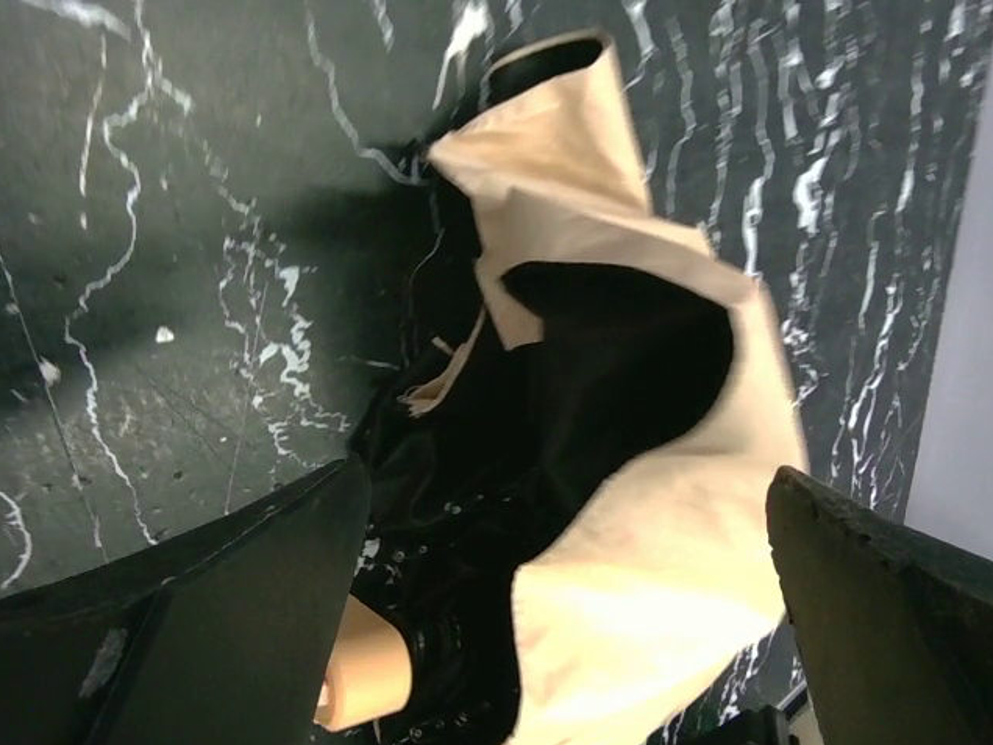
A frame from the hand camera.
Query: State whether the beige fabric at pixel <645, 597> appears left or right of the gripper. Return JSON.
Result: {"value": "right"}
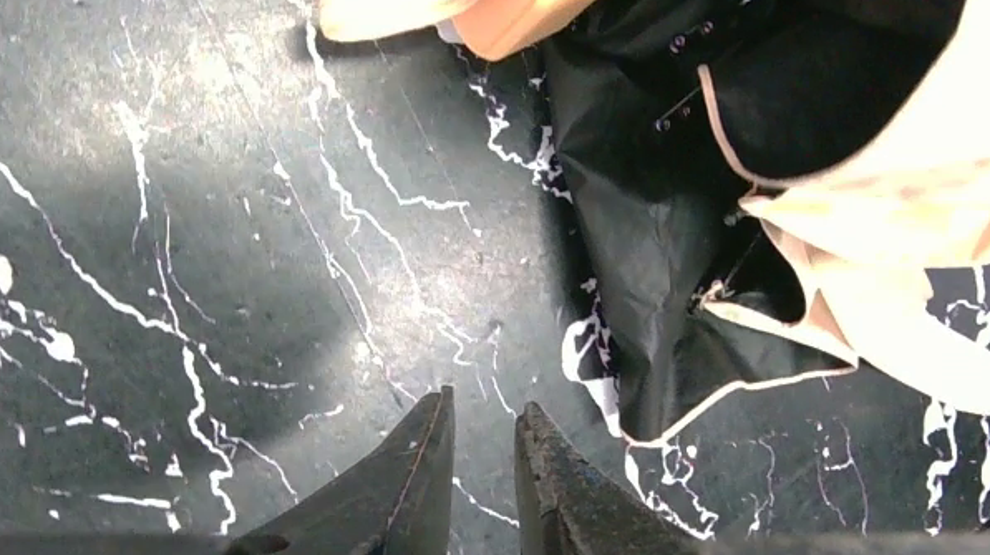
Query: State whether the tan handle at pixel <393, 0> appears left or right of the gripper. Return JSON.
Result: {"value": "left"}
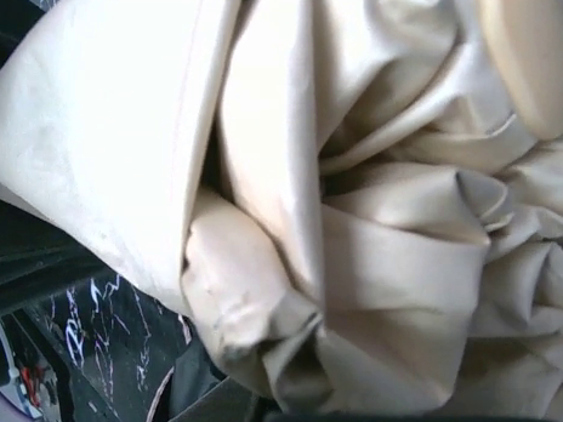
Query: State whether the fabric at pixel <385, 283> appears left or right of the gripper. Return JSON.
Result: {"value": "right"}
